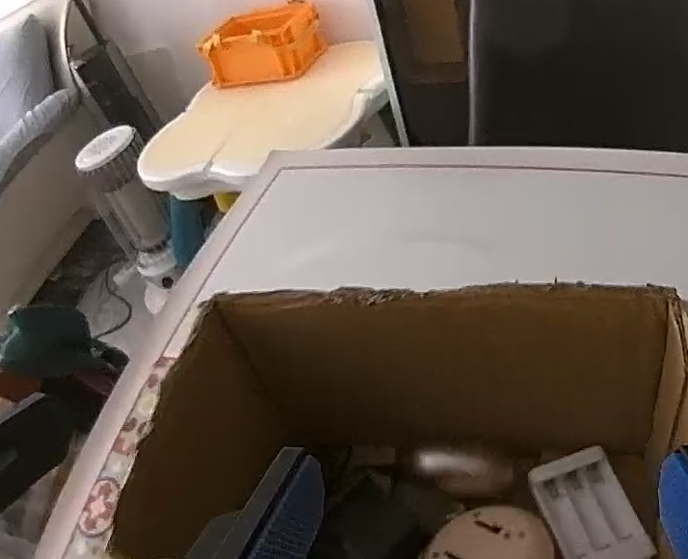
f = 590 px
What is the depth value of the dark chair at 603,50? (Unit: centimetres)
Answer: 73.1 cm.
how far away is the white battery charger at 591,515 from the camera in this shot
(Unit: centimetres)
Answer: 28.9 cm.
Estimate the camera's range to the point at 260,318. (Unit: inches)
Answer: 12.0 in.
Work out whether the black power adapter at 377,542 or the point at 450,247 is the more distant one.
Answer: The point at 450,247.
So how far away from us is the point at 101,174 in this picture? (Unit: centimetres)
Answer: 147.7 cm.
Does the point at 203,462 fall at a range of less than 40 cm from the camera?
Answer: Yep.
